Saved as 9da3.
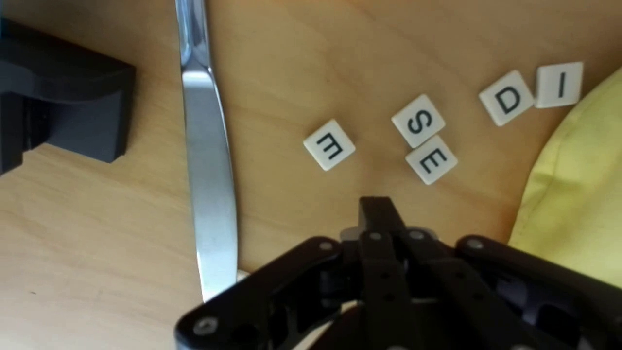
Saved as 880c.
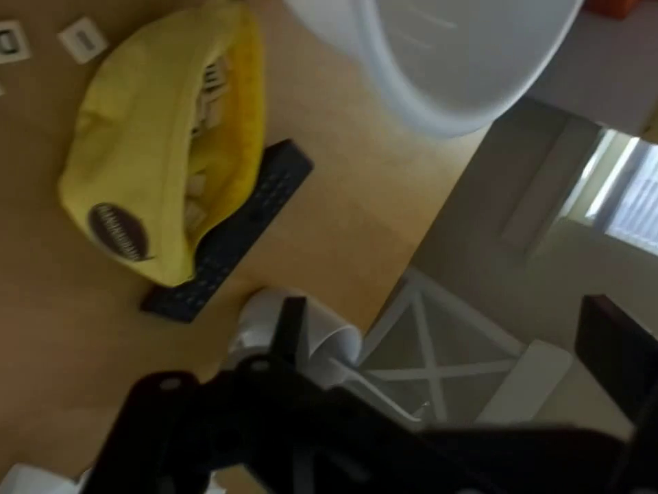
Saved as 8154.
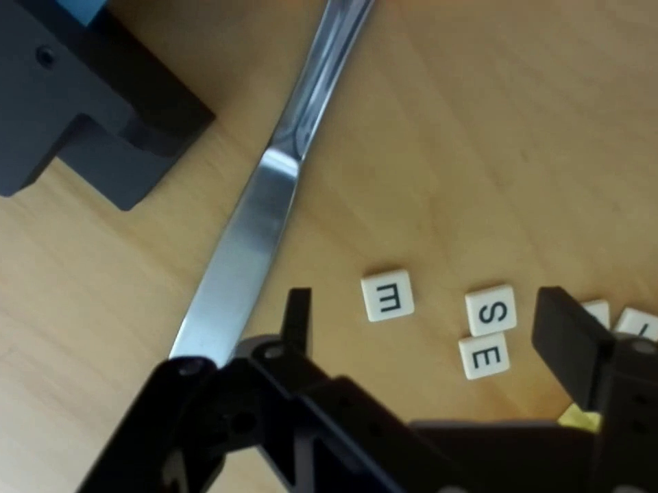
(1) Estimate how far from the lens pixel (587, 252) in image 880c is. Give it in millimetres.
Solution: It's about 1368 mm away.
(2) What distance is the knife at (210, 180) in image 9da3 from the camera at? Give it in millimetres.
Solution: The knife at (210, 180) in image 9da3 sits about 172 mm away.
